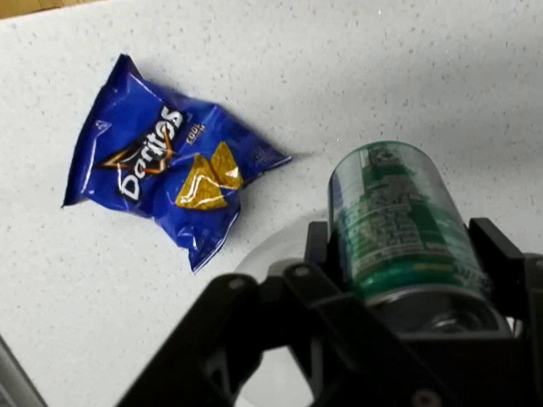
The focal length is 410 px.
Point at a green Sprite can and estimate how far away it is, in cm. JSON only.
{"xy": [416, 276], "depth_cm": 11.9}
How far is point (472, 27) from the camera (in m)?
0.311
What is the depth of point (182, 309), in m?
0.428
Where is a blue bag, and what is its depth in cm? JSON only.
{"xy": [167, 154], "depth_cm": 32.4}
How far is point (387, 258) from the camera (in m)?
0.127
